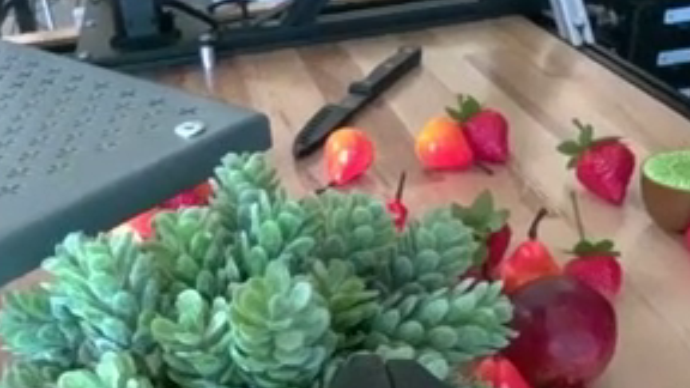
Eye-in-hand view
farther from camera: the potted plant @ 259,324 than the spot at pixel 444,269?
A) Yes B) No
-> B)
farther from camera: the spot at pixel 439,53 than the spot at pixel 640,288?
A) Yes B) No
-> A)
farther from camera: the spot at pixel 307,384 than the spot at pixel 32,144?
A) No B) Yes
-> A)
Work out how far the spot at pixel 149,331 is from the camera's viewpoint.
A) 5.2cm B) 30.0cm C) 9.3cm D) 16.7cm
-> D)
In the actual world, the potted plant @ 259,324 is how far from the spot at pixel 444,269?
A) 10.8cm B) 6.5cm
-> B)
